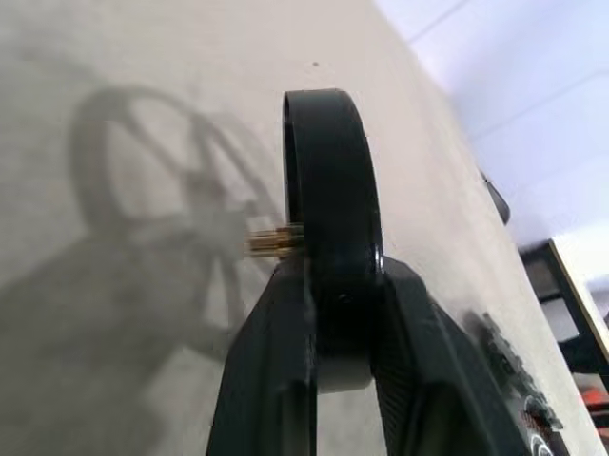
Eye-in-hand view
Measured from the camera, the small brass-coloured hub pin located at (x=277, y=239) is 0.11 m away.
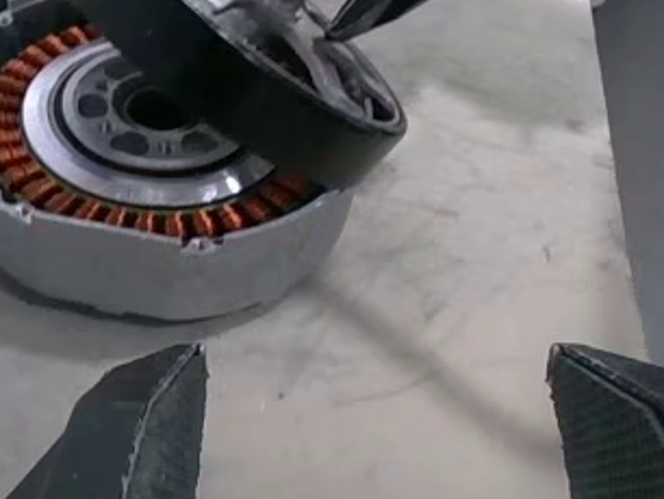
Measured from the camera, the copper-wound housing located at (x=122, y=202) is 0.17 m away.
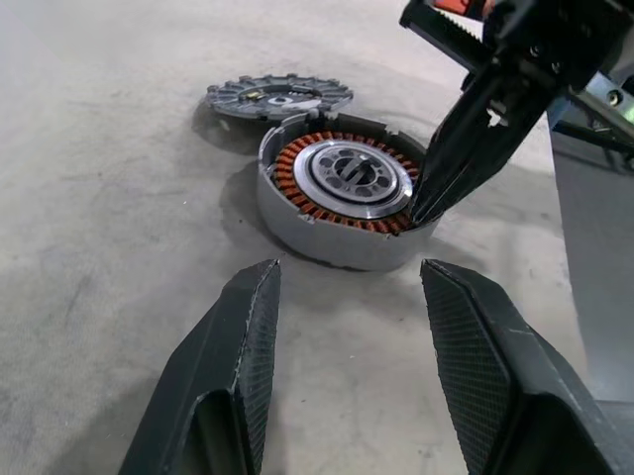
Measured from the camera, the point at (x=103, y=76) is 0.26 m away.
